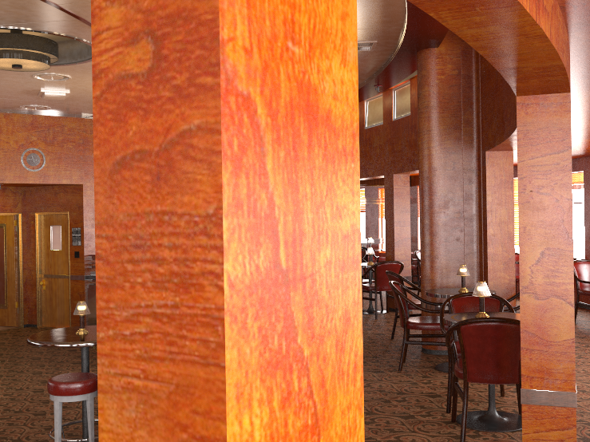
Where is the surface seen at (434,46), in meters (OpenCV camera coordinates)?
(1.42, -1.78, 7.17)

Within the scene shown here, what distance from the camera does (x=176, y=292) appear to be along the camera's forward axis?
0.97 metres

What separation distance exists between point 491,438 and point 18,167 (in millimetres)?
9079

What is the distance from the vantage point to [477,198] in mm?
7200

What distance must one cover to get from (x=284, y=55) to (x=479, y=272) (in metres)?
6.50

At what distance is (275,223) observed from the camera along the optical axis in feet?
3.29

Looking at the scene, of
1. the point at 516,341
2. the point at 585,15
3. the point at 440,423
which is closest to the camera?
the point at 585,15

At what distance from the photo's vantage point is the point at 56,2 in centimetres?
574

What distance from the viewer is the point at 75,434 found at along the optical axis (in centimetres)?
616

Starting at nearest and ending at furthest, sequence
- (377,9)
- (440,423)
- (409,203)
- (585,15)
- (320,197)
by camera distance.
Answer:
(320,197) → (585,15) → (440,423) → (377,9) → (409,203)

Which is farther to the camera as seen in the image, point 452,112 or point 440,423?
point 452,112

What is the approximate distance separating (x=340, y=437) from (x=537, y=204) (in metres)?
2.79

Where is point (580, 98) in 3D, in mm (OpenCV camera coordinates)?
(2023, -870, 4976)

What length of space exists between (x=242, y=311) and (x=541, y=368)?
10.1 ft

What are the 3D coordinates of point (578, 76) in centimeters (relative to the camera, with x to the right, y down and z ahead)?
(169, -86, 418)

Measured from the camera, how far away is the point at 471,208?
7214 mm

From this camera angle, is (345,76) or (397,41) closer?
(345,76)

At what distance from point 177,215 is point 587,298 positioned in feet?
34.5

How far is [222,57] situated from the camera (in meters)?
0.92

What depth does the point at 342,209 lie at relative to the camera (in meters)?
1.14

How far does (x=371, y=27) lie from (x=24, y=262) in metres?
8.40

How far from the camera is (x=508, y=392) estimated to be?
5.68 meters

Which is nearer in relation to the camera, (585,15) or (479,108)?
(585,15)
